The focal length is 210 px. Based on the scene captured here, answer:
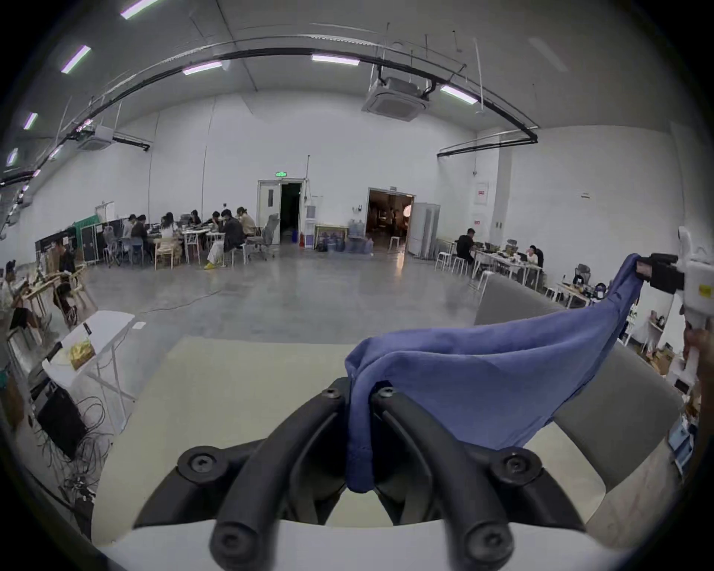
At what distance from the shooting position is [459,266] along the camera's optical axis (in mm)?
5817

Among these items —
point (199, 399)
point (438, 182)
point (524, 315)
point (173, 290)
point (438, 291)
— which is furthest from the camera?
point (438, 182)

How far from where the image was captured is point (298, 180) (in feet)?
19.229

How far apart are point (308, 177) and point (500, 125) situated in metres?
6.986

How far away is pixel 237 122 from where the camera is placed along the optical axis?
4.672 m

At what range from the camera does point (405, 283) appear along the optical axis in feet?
13.781

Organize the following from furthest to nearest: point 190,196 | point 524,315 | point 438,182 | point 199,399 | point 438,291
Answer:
point 438,182, point 190,196, point 438,291, point 524,315, point 199,399

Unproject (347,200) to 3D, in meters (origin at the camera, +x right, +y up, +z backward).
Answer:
(-0.304, 2.735, -6.409)

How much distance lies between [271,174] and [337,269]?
394.3 centimetres

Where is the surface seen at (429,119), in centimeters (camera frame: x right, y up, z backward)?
(259.7, 604.1, -581.4)

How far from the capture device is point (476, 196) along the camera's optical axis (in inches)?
269.44

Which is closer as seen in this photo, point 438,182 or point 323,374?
point 323,374

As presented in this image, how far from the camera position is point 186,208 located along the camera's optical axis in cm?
521.7

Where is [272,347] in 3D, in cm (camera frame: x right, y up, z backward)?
(-48.3, -34.8, -111.8)

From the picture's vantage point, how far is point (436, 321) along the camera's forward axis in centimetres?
277.6

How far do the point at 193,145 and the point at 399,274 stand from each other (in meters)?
7.683

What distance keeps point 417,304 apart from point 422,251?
3.789 m

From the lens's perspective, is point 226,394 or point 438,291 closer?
point 226,394

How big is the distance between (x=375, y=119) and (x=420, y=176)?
2551 millimetres

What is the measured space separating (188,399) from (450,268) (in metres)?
6.393

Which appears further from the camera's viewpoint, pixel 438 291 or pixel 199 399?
pixel 438 291

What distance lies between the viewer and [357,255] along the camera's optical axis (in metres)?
6.003

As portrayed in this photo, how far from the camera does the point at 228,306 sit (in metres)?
2.432
